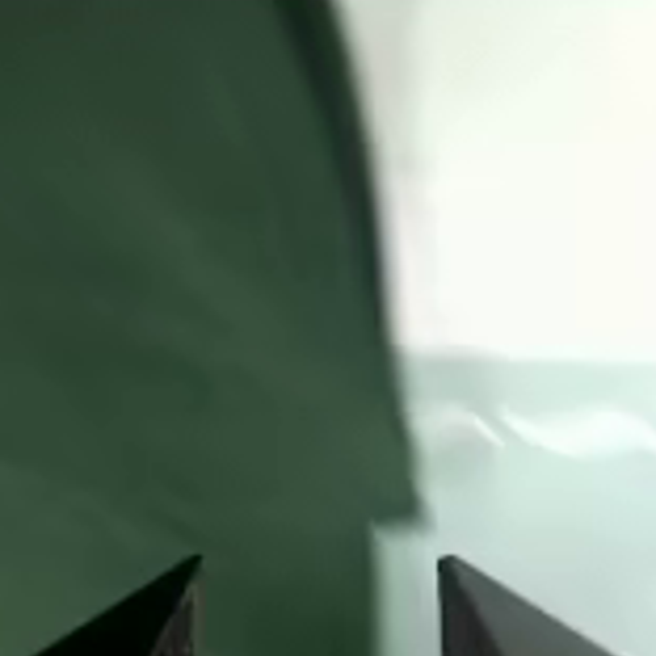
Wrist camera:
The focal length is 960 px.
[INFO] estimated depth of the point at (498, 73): 7.5 in
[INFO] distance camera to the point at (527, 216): 8.0 in
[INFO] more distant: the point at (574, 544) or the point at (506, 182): the point at (574, 544)
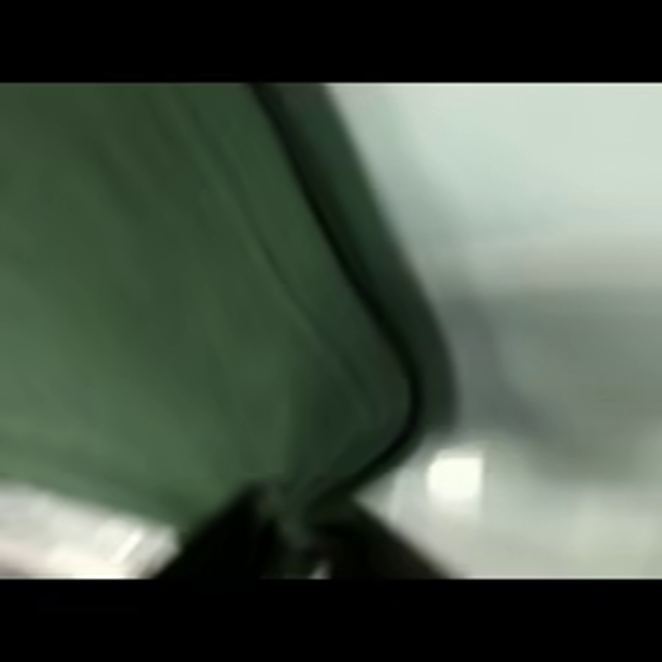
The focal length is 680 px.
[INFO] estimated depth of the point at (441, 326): 5.4 in
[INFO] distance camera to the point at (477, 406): 5.9 in
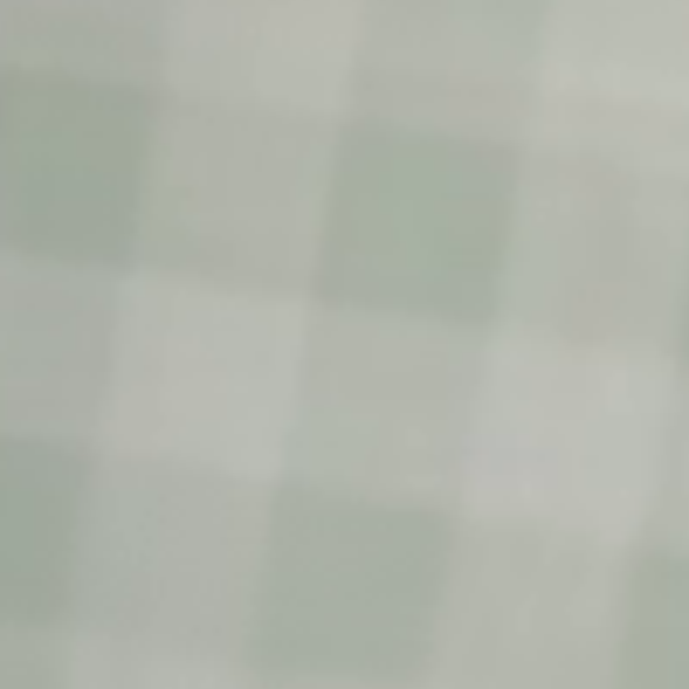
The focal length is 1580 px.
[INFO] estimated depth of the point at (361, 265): 13.9 in
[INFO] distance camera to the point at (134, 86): 13.9 in
